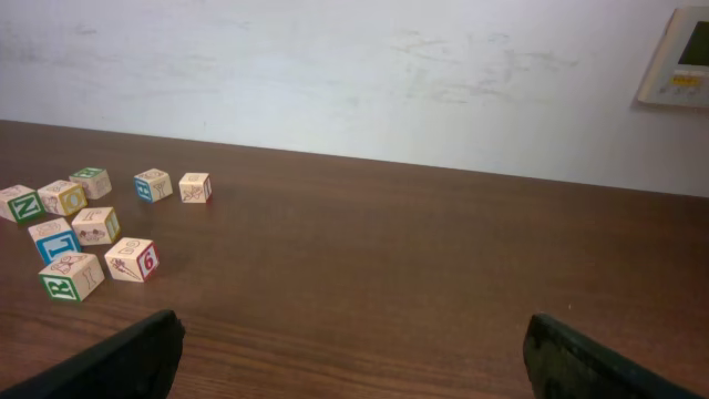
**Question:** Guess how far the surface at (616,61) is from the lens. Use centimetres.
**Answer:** 49.9 cm

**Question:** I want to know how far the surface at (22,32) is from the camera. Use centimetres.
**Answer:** 60.6 cm

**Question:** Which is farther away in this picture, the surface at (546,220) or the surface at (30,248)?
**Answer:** The surface at (546,220)

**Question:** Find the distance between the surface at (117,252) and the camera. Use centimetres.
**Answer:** 33.0 cm

